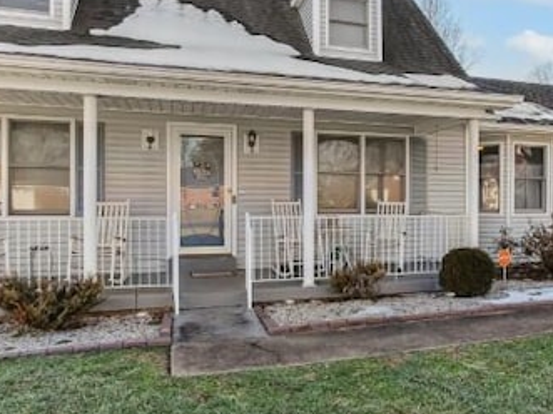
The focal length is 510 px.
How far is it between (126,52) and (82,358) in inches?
167

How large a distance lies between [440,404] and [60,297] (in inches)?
186

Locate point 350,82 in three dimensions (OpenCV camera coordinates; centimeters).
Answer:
(109, -180, 733)

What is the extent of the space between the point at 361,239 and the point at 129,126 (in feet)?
13.9

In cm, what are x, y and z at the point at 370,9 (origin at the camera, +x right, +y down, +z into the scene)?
(181, -377, 962)

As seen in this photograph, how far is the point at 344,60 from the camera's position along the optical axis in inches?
359

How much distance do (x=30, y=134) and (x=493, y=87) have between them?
9.98 metres

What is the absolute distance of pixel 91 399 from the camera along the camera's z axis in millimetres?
4229

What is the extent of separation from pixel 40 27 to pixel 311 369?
276 inches

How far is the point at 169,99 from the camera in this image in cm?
719

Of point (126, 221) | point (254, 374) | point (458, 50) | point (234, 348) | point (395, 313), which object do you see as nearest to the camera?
point (254, 374)

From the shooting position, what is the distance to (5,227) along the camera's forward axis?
26.8ft

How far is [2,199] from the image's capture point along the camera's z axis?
8.50 m

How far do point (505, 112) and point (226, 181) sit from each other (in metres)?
6.25

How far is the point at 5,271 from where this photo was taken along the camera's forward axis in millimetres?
7936

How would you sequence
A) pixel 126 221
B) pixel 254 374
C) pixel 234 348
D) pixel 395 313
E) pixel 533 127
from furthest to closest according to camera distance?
pixel 533 127 > pixel 126 221 > pixel 395 313 > pixel 234 348 > pixel 254 374

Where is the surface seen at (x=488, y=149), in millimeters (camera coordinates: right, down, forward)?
(4656, -1265, 10677)

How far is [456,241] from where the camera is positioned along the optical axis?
8.66 meters

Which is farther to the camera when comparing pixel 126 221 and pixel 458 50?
pixel 458 50

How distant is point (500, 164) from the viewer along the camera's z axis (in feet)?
34.7

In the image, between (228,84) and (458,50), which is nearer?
(228,84)

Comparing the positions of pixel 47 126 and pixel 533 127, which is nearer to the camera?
pixel 47 126

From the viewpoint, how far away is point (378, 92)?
24.4 ft
